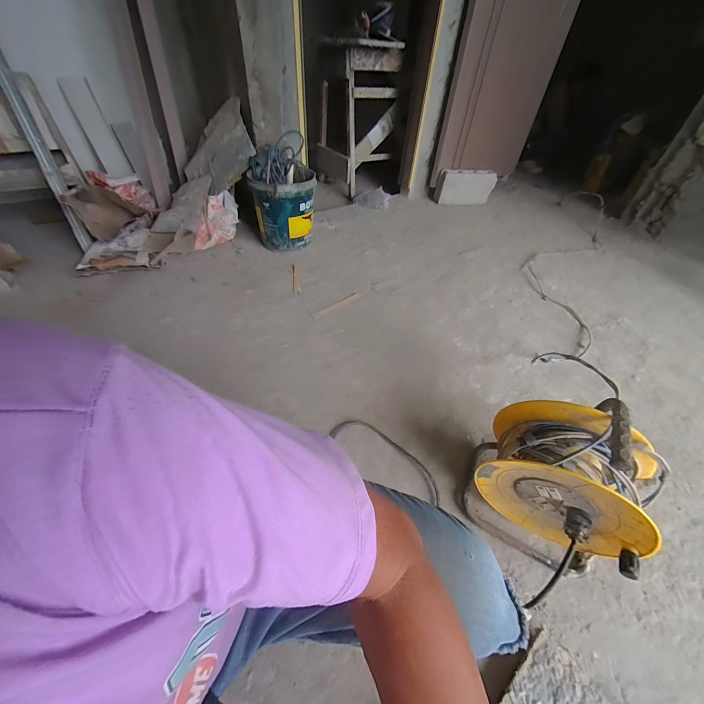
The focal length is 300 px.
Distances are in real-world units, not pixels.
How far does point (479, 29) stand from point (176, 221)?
2074mm

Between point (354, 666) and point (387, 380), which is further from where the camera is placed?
point (387, 380)

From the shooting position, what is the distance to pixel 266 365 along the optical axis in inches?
40.36

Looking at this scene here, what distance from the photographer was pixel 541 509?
598 mm

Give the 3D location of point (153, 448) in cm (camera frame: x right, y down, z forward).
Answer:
(-8.1, 4.0, 12.2)

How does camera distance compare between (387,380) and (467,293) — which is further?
(467,293)

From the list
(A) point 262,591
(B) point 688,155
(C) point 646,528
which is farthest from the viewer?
(B) point 688,155

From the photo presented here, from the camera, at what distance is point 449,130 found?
7.095ft

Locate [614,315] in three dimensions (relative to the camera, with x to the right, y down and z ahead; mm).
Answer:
(1090, -151, 1228)

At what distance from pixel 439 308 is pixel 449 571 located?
1.059 metres

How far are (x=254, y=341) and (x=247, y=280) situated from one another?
41.0cm

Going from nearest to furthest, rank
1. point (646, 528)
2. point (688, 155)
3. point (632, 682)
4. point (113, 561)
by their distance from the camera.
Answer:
point (113, 561) < point (646, 528) < point (632, 682) < point (688, 155)

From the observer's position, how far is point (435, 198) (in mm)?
2256

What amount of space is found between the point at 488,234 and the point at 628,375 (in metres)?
1.153

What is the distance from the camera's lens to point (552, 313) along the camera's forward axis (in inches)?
49.42

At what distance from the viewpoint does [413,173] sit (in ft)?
7.462

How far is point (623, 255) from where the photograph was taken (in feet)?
5.760

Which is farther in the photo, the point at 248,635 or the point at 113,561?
the point at 248,635

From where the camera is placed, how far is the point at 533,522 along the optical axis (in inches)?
25.17

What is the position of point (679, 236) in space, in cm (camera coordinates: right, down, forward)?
(213.9, -75.7, 193.4)

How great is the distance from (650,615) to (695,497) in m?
0.359

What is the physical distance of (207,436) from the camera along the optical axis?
14.2cm

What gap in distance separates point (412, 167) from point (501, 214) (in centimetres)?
75.6
